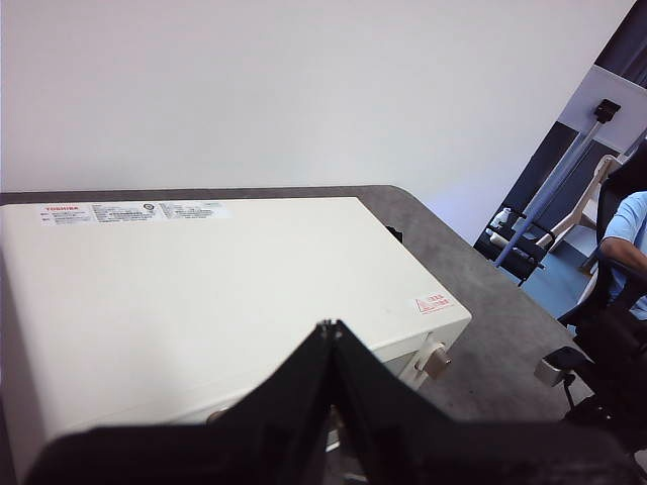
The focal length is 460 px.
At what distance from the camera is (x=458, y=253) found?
0.999 metres

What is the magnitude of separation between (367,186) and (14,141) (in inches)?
27.68

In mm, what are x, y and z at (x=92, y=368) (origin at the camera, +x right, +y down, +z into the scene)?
(-133, 70, 257)

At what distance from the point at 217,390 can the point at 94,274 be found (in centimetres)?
11.8

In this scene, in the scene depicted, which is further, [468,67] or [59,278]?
[468,67]

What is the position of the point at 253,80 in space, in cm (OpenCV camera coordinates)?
(-12.1, -25.3, 71.3)

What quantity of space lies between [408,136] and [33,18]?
73.4 centimetres

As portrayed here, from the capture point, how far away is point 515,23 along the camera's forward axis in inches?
39.30

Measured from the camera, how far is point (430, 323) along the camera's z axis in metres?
0.409

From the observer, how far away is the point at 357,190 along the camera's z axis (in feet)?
3.477

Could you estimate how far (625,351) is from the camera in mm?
418

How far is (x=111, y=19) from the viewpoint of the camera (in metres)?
0.557

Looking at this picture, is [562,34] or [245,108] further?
[562,34]

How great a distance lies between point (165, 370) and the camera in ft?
0.895

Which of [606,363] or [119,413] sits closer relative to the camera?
[119,413]

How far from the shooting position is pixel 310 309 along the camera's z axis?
1.192ft

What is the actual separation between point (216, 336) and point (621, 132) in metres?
1.690

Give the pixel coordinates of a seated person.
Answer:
(622, 244)
